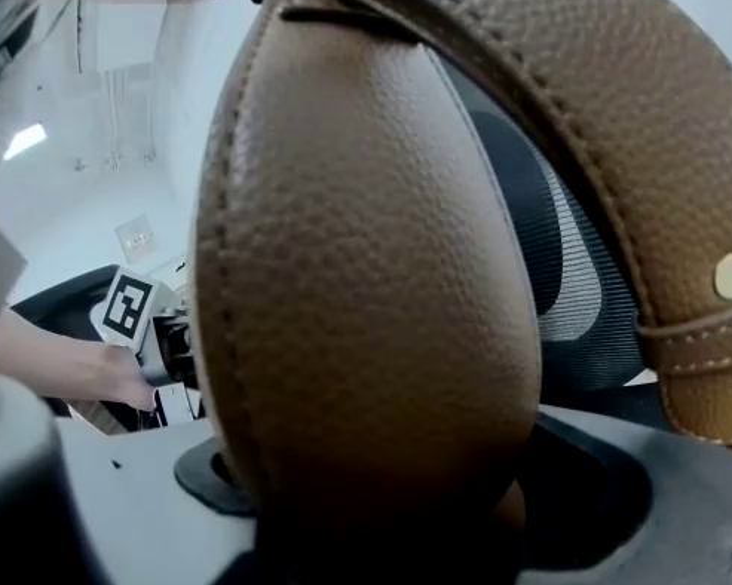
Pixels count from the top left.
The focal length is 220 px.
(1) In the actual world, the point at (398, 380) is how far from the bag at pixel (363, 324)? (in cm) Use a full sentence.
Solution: The segment joining the point at (398, 380) and the bag at pixel (363, 324) has a length of 2.0 cm.
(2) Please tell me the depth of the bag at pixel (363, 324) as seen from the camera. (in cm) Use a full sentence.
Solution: The z-distance from the camera to the bag at pixel (363, 324) is 6.1 cm.
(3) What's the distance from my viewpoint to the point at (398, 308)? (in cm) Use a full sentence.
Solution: The camera sees the point at (398, 308) at a depth of 6.3 cm.
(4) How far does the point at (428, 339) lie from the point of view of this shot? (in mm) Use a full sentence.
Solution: The point at (428, 339) lies at roughly 65 mm from the camera.
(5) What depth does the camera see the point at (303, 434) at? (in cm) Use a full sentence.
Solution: The camera sees the point at (303, 434) at a depth of 5.9 cm.
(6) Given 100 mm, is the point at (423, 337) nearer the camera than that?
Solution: yes
